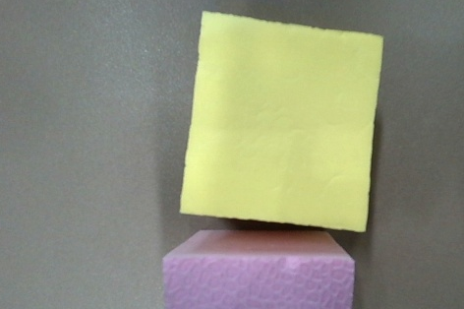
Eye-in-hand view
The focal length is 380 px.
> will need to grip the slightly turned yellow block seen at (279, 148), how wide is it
5.7 centimetres
